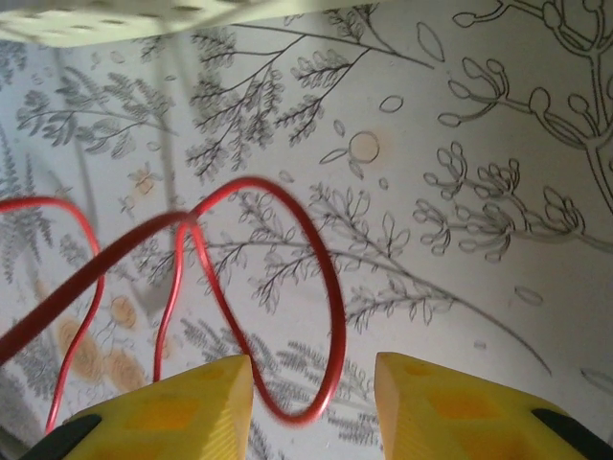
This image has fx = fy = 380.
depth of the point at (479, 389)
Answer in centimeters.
7.0 cm.

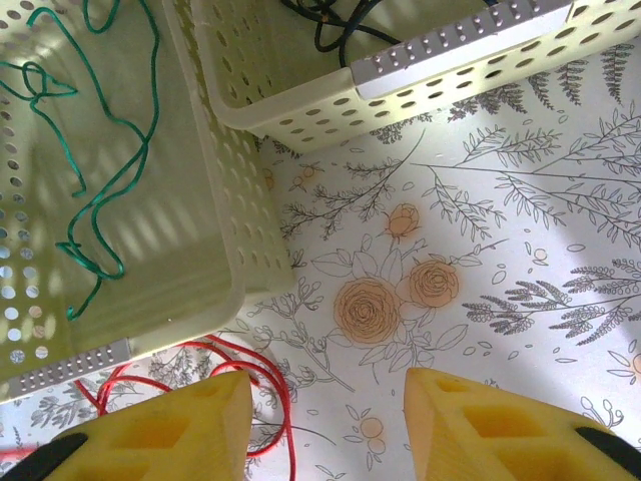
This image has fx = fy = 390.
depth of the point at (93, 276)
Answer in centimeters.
29.1 cm.

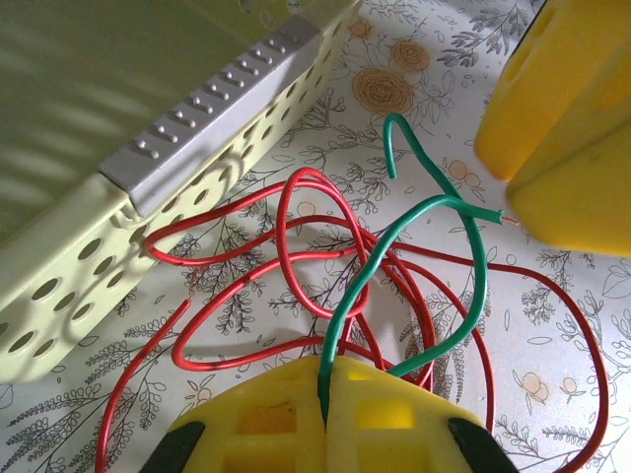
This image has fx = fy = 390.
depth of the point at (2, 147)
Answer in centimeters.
16.7 cm.

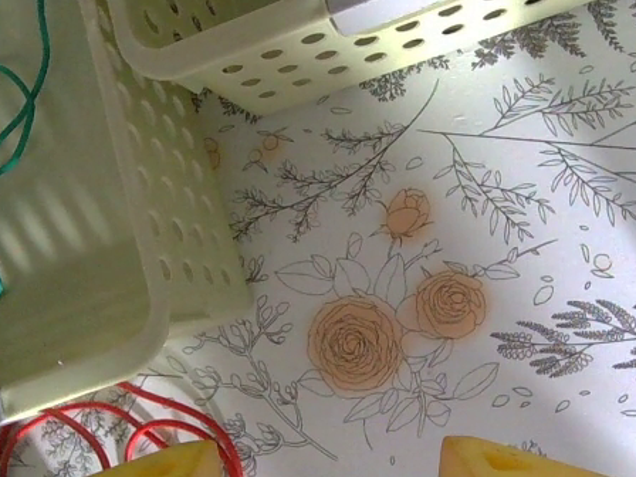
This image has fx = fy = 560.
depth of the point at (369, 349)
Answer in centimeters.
22.0 cm.

